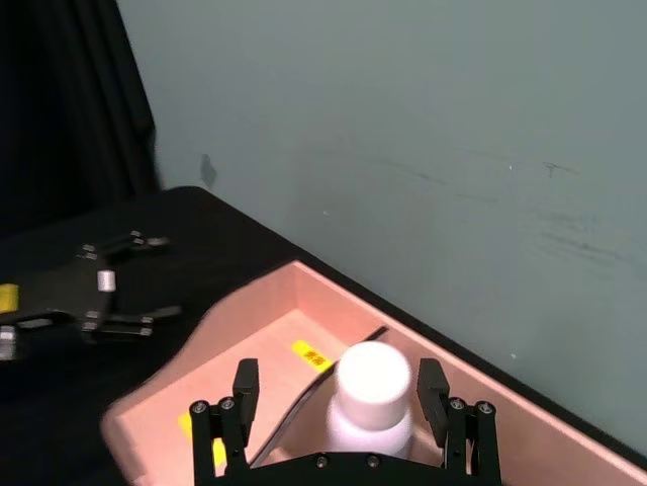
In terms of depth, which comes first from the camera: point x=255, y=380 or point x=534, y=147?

Point x=255, y=380

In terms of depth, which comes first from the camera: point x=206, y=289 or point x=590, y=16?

Point x=590, y=16

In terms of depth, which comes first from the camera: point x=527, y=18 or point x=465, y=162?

Point x=527, y=18

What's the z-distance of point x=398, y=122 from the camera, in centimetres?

Approximately 41.7cm

